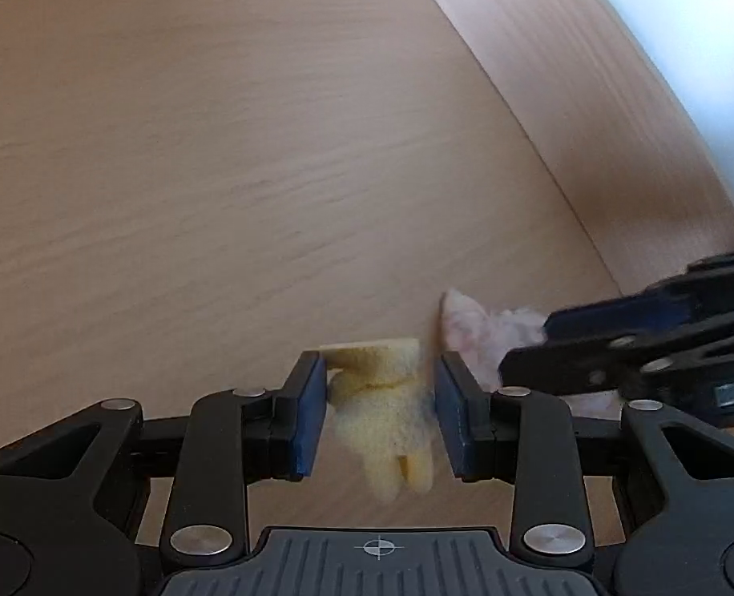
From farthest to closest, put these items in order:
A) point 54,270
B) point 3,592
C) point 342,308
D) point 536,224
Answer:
1. point 536,224
2. point 342,308
3. point 54,270
4. point 3,592

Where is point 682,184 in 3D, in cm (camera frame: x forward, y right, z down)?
(33.7, 19.9, -6.7)

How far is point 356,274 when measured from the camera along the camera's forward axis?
9.48 inches

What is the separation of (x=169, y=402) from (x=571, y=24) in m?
0.31

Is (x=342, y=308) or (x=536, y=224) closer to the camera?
(x=342, y=308)

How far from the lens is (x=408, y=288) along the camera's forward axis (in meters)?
0.26

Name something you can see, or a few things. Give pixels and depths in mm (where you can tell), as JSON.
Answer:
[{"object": "cloth", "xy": [474, 322], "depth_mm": 266}, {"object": "wooden drawer", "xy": [118, 140], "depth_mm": 195}, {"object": "small yellow plush toy", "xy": [388, 417]}]

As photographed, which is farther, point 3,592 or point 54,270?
point 54,270

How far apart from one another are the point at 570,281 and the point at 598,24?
0.524 ft

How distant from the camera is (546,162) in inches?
14.39

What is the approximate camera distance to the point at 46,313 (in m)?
0.16

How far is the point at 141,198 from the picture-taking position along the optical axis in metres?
0.19

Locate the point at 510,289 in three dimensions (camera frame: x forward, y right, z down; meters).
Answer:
(0.298, 0.072, -0.004)

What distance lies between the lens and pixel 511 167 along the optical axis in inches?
13.40

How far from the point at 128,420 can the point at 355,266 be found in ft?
0.52

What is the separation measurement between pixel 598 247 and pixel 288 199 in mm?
231

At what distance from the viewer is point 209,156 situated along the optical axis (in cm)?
21.8

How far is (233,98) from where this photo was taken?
23.4 cm
